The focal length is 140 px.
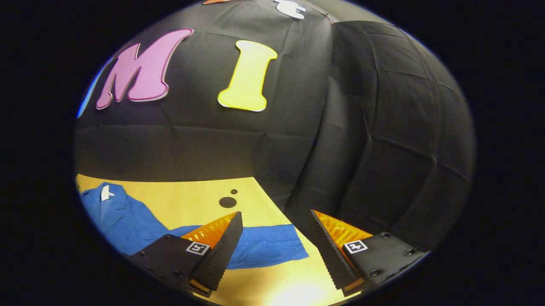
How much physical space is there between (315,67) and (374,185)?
64.3 centimetres

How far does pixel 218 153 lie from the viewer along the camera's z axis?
43.8cm

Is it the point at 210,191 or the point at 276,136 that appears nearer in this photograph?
the point at 210,191

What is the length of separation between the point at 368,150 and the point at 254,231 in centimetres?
54.3

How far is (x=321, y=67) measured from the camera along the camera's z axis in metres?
0.481

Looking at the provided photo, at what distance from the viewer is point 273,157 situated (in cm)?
56.9

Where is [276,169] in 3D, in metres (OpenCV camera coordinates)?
(0.013, 0.065, 0.612)

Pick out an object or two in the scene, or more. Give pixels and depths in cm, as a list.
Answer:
- outstretched sleeve [266,246]: 23.5 cm

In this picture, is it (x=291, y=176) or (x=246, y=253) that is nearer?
(x=246, y=253)

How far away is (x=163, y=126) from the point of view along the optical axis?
11.66 inches

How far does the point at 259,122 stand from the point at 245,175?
0.251 m

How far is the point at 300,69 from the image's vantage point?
0.438m

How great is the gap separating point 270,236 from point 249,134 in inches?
14.28

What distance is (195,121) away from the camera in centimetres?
34.5

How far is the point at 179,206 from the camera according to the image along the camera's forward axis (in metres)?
0.289

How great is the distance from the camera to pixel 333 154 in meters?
0.594

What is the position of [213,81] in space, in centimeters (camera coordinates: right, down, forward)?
(-17.6, -25.2, 31.4)
